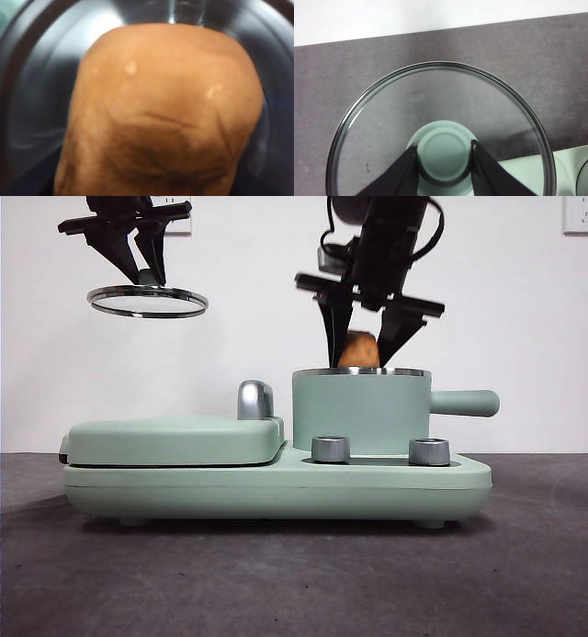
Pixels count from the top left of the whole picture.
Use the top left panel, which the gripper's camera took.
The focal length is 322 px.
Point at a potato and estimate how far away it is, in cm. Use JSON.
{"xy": [159, 132], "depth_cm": 6.7}
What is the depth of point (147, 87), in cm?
6.9
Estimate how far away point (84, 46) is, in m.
0.13
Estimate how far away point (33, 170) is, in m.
0.10
